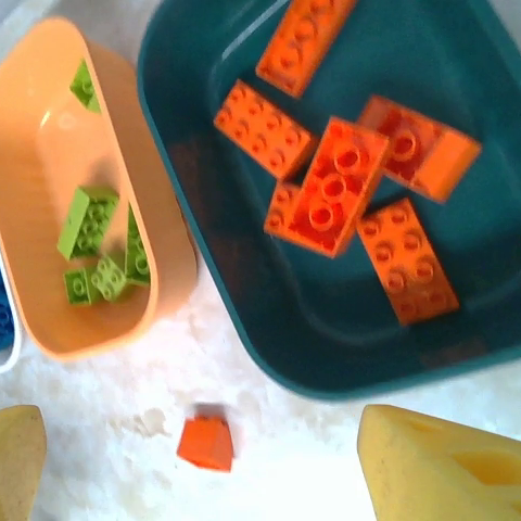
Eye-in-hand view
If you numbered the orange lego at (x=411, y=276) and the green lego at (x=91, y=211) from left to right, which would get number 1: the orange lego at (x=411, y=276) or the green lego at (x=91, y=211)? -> the green lego
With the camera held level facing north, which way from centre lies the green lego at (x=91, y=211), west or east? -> west
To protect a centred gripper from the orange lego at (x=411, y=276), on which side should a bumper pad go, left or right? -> right
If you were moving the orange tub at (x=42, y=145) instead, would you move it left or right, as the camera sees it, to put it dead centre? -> right
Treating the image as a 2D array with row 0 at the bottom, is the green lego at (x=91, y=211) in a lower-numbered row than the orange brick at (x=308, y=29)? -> yes
